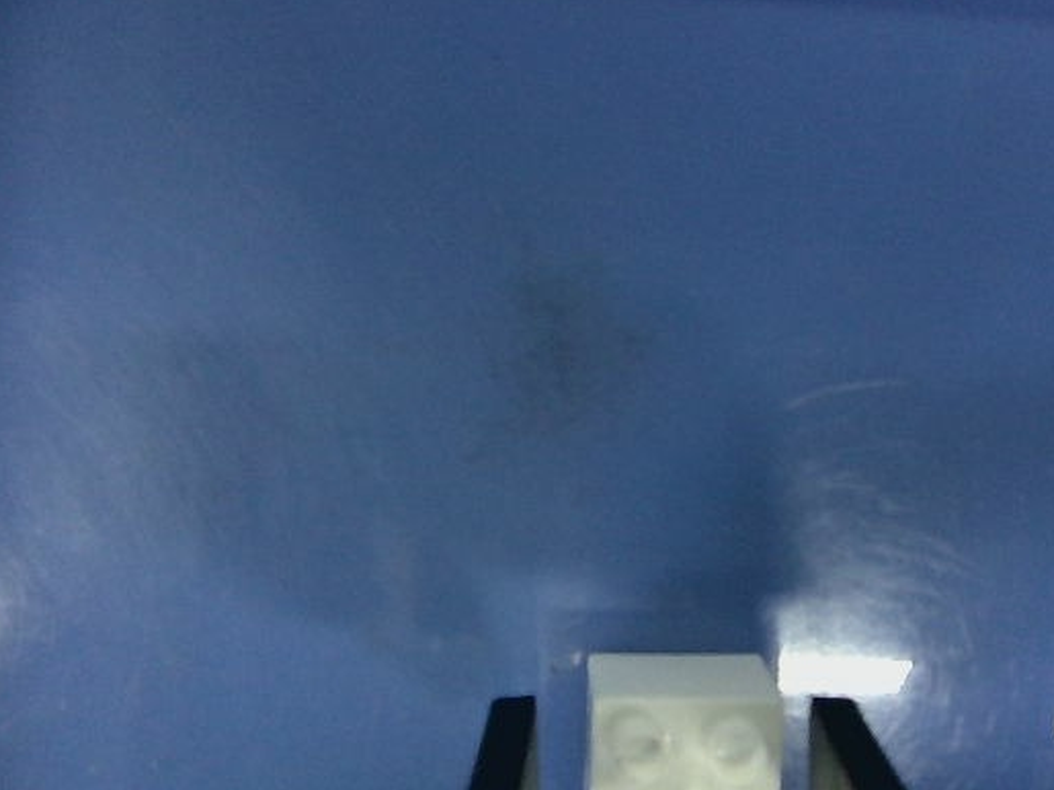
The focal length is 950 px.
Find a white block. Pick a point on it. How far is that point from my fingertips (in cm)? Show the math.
Where the fingertips would meet: at (681, 743), depth ≈ 16.0 cm
White block: at (681, 782), depth ≈ 15.8 cm
Forward = object depth - fingertip depth = 15.8 - 16.0 = -0.2 cm
Right of the fingertips ≈ 0.0 cm
Down from the fingertips ≈ 0.6 cm
Total distance = √(forward² + right² + down²) = √((-0.2)² + 0.0² + 0.6²) = 0.6 cm
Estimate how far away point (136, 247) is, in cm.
16.2
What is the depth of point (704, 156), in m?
0.164
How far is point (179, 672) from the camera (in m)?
0.173
